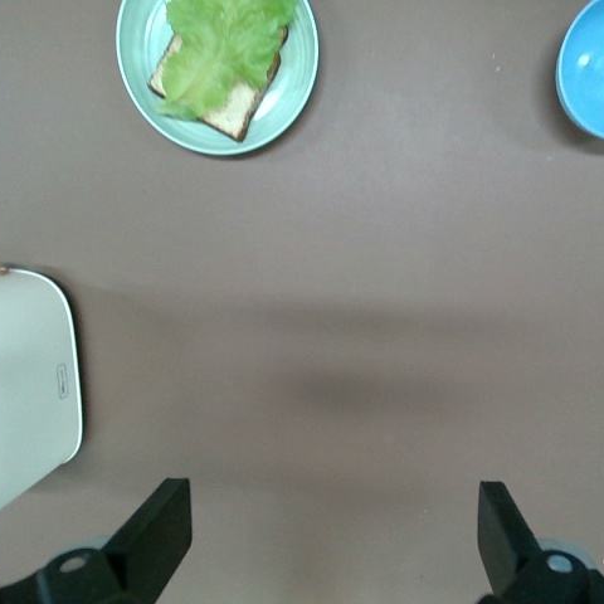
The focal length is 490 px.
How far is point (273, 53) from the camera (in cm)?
47.5
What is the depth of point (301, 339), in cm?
55.1
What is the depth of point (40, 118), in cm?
51.4
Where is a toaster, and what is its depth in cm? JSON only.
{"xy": [20, 384], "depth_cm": 46.1}
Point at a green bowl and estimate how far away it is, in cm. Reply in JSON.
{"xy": [144, 32], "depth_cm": 48.6}
